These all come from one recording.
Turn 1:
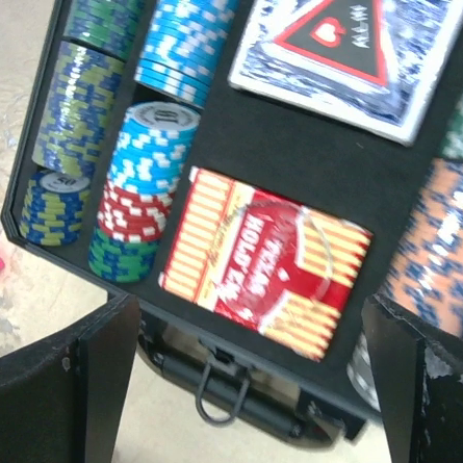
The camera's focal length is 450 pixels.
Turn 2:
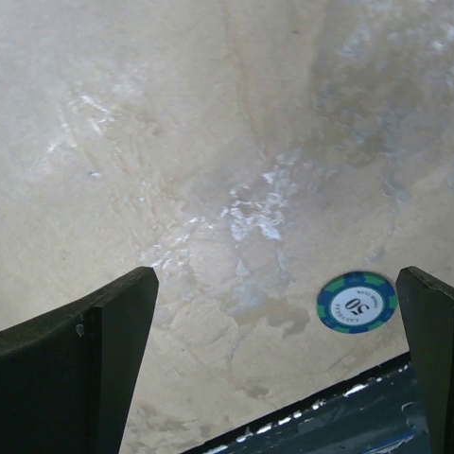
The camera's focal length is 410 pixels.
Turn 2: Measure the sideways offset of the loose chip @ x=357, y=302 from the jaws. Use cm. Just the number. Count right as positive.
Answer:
3.9
